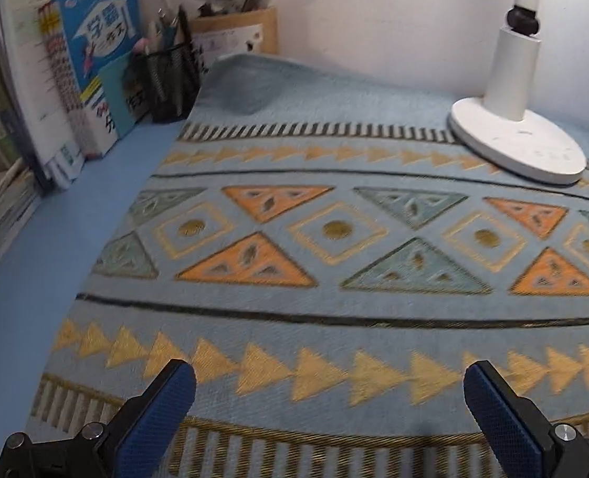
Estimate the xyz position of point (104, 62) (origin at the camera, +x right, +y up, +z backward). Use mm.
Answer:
(-228, 212, -292)

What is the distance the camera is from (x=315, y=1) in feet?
1.000

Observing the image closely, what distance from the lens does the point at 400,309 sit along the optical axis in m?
0.158

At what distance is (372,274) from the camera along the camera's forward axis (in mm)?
175

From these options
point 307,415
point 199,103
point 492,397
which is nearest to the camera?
point 492,397

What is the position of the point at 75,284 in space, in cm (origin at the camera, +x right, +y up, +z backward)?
(-16.2, -2.9, -19.6)

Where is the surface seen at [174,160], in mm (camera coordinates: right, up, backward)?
(-116, 76, -289)

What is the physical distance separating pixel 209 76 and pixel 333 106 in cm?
13.7

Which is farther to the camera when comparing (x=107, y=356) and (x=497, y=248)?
(x=497, y=248)

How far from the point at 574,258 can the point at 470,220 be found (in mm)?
87

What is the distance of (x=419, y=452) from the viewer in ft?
0.349

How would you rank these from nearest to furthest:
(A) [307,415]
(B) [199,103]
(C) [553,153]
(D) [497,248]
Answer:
1. (A) [307,415]
2. (D) [497,248]
3. (C) [553,153]
4. (B) [199,103]

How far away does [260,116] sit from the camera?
333 millimetres

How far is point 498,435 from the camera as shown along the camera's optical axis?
6.8 cm

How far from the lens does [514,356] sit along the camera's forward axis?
12.8 centimetres

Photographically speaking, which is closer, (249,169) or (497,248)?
(497,248)

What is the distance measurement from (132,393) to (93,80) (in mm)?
332

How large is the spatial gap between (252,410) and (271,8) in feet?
1.178

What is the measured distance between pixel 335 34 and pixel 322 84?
7.2 centimetres

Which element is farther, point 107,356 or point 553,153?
point 553,153

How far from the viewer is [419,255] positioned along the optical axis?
0.597 ft

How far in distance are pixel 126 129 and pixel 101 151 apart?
0.174 ft

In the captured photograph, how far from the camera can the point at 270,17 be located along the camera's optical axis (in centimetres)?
28.5
